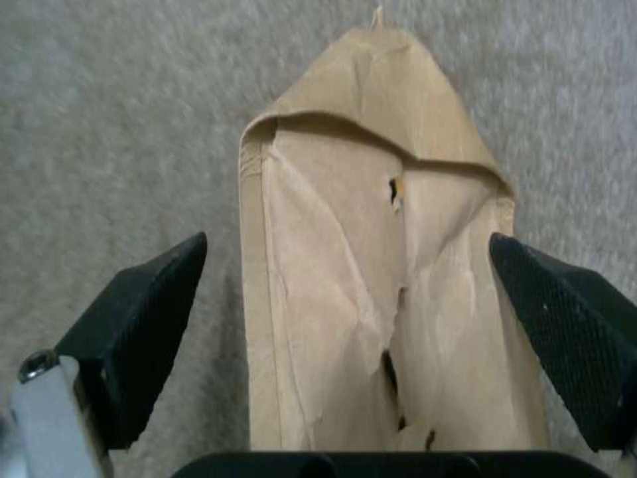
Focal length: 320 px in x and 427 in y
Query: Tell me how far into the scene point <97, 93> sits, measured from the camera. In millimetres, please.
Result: 157
